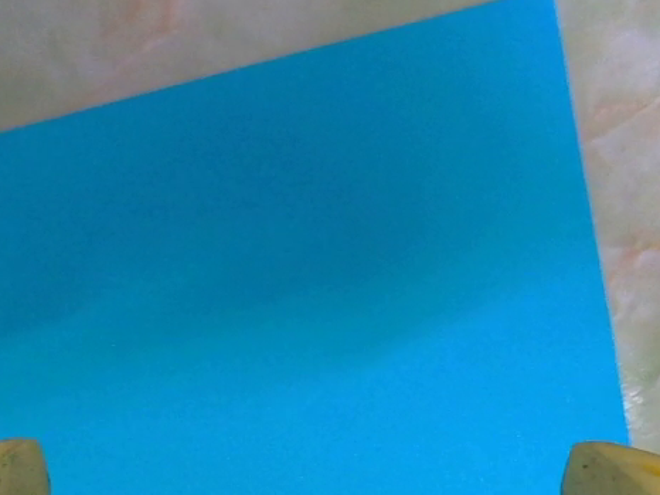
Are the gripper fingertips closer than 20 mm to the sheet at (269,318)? no
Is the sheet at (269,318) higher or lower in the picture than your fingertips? higher
